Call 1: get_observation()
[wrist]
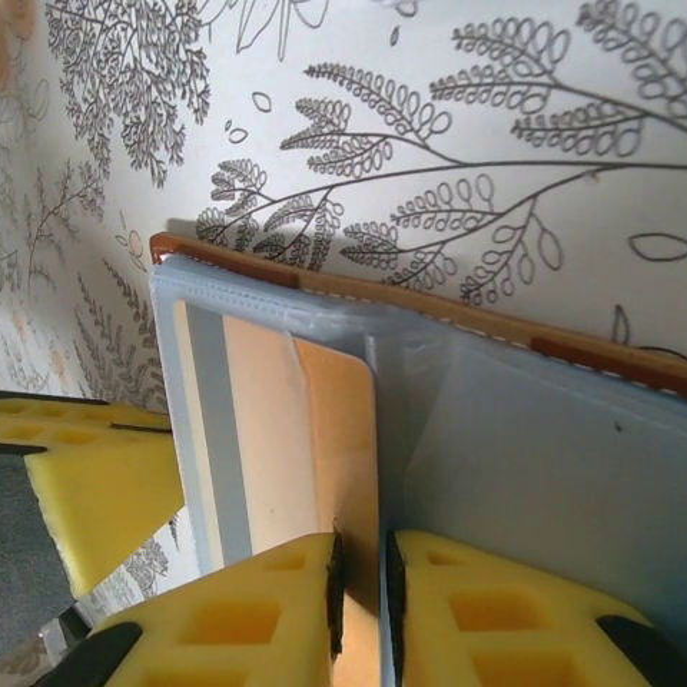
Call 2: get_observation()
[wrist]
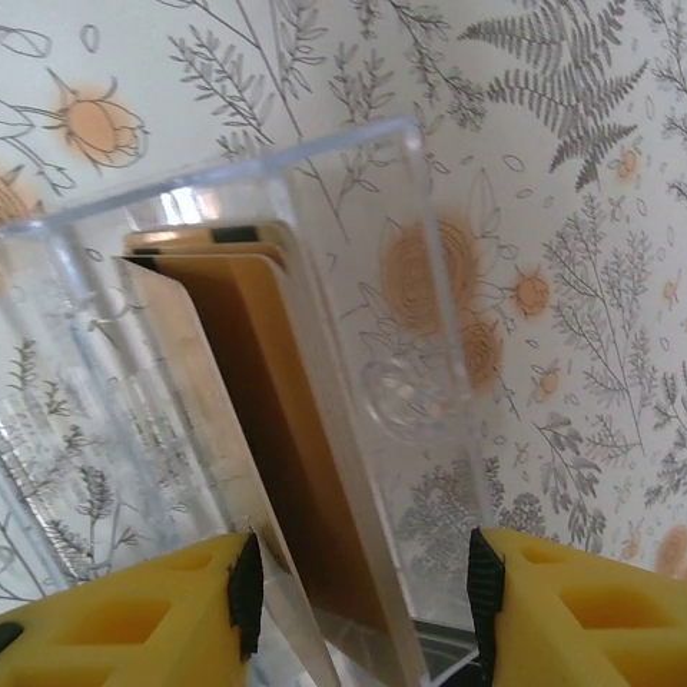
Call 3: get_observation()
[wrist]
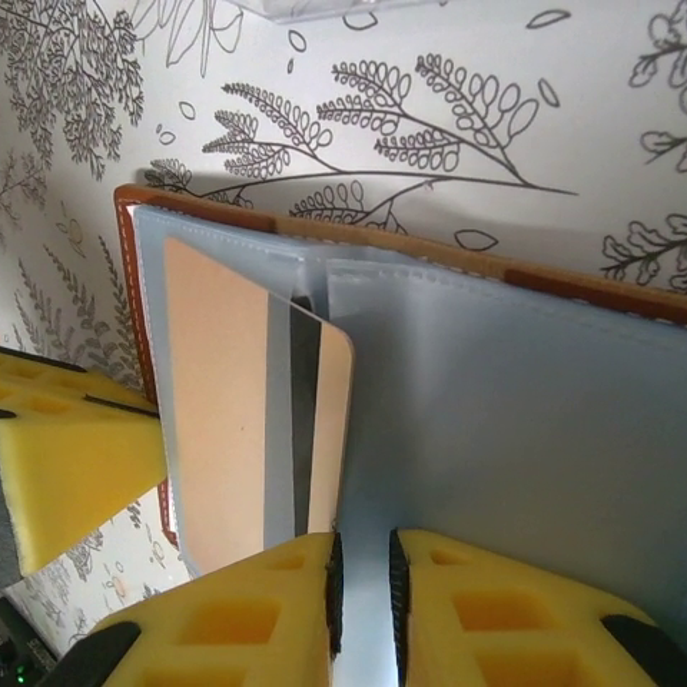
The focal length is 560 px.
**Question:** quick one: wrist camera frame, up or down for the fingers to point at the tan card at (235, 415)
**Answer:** Up.

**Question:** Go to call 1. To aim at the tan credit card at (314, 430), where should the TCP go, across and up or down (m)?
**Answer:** Left 0.009 meters, then up 0.019 meters.

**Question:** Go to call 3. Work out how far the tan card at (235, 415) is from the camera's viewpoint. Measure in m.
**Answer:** 0.114 meters.

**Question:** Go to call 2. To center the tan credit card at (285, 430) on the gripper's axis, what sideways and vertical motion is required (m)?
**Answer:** Left 0.012 meters, then up 0.025 meters.

